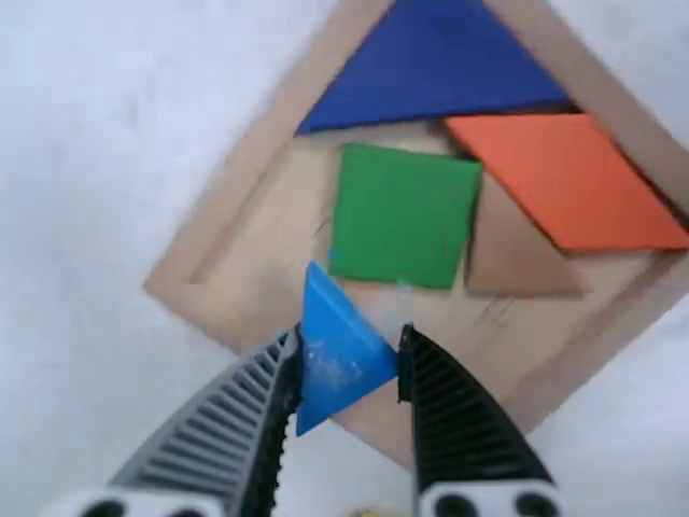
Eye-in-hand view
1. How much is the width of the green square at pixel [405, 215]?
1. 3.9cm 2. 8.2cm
1. 3.9cm
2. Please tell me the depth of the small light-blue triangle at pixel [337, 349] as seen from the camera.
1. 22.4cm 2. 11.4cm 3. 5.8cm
2. 11.4cm
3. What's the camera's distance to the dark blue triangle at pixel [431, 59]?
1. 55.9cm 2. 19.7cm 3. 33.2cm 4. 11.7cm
4. 11.7cm
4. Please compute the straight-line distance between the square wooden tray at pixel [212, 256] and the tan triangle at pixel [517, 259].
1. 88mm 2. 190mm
1. 88mm
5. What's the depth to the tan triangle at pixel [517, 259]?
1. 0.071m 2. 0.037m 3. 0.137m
3. 0.137m
